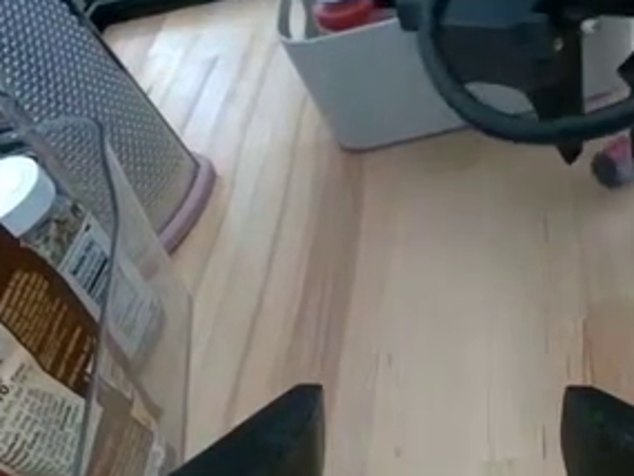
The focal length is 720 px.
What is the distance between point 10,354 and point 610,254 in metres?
0.25

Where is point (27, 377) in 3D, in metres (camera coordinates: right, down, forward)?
(-0.103, 0.050, 0.265)

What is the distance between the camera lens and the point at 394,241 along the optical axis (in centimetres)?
37.1

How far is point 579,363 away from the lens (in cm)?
28.6

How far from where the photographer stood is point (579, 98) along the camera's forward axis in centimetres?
30.5

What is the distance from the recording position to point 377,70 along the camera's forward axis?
14.85 inches

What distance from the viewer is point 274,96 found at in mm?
507

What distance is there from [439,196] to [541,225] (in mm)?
60

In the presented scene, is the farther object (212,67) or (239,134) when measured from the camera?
(212,67)

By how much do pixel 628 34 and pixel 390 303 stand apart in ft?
0.56

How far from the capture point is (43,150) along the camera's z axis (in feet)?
1.16

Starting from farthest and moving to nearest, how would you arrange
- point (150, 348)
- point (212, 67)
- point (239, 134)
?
point (212, 67), point (239, 134), point (150, 348)

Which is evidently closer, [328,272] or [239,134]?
[328,272]

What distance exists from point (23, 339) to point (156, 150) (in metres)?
0.18

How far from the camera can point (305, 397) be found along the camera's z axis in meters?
0.10

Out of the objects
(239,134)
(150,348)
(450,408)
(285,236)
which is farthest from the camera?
(239,134)

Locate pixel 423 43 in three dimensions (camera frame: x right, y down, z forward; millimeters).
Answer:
(38, -68, 256)

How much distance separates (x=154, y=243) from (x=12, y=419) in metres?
0.12

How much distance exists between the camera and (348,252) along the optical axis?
1.240 ft

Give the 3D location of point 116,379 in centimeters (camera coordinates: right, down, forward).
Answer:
(-8.1, 5.8, 29.7)

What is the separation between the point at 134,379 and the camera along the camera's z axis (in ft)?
1.02

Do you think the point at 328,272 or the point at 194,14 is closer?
the point at 328,272

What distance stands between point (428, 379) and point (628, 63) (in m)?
0.15
